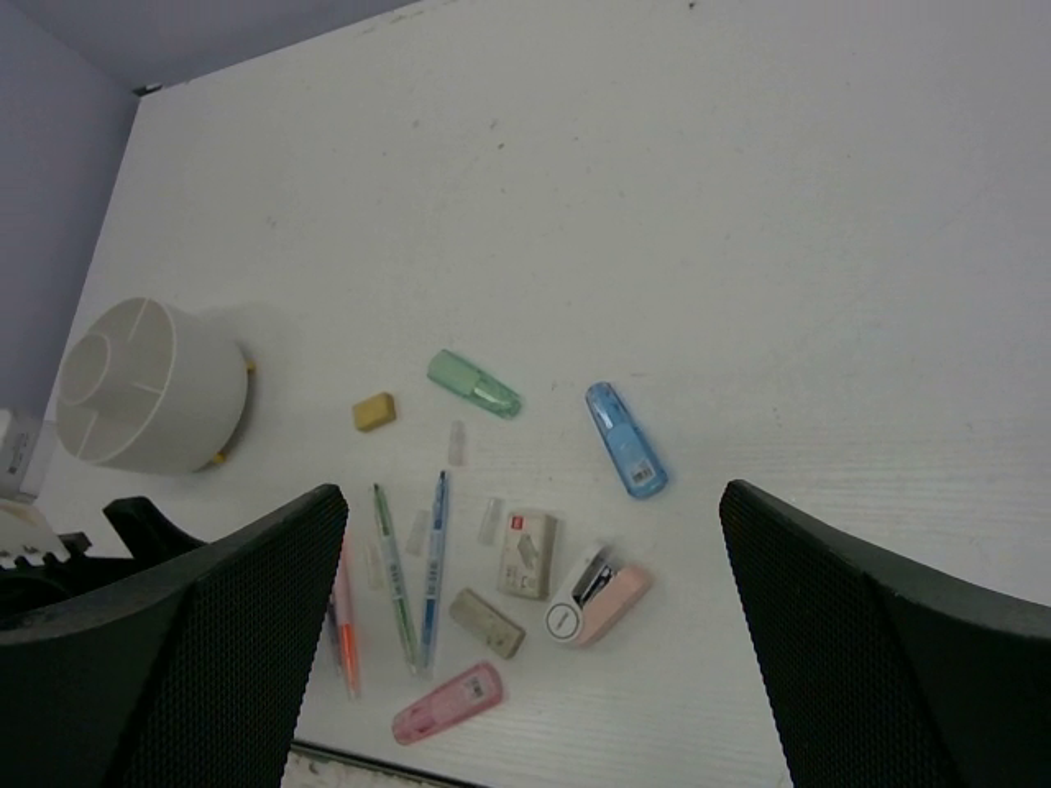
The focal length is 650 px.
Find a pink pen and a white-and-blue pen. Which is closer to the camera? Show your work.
Pink pen: at (465, 696), depth ≈ 41.7 cm
White-and-blue pen: at (439, 516), depth ≈ 47.3 cm
Comparison: 41.7 < 47.3
Closer to the camera: pink pen
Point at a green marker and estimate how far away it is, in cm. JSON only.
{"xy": [396, 581], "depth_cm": 47.3}
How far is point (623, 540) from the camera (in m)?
0.416
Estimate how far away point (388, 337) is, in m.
0.550
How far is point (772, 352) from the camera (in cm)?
41.1
